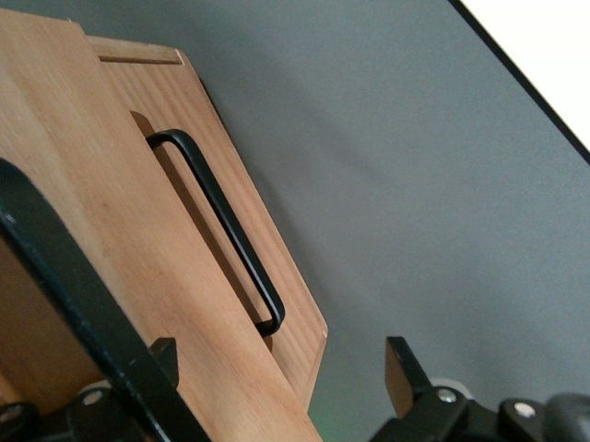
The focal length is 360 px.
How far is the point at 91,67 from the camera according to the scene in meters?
0.167

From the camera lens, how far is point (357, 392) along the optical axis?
45.6 cm

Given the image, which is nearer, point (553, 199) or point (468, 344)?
point (553, 199)

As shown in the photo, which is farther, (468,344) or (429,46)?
(468,344)

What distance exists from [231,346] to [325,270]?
217mm

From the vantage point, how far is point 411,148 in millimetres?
325

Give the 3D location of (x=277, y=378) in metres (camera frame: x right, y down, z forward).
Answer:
(-0.013, 0.096, 0.217)

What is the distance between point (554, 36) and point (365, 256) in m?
0.243

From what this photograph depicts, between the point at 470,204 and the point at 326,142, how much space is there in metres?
0.147

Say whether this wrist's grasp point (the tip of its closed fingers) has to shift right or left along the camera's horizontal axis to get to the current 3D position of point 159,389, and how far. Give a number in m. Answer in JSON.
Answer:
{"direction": "left", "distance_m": 0.028}

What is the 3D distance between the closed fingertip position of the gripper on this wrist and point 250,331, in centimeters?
6.0

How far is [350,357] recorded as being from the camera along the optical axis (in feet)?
1.432

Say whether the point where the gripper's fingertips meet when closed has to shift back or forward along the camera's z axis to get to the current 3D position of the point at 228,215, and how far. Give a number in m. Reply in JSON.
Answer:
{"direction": "forward", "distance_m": 0.095}

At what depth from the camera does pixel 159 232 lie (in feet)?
0.567

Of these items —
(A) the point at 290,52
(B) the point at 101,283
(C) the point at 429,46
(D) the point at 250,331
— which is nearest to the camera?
(B) the point at 101,283

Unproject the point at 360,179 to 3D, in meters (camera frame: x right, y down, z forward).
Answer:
(0.060, -0.041, 0.348)

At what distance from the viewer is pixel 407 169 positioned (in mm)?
333

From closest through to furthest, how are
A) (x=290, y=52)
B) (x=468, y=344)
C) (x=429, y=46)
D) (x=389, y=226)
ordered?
(x=429, y=46)
(x=290, y=52)
(x=389, y=226)
(x=468, y=344)

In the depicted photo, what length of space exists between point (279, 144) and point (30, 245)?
29.3cm

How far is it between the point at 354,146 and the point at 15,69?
0.852 ft

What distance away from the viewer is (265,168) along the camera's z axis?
371 millimetres

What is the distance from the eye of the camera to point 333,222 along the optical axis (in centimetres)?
37.3

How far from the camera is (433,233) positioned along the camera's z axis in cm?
34.9

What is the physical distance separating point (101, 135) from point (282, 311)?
170 millimetres

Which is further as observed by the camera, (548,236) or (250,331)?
(548,236)

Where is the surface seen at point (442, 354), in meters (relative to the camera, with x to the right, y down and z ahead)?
(0.162, 0.152, 0.400)

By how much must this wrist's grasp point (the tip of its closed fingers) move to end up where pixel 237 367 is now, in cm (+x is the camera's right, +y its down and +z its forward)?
(-2.4, 2.6, 3.5)
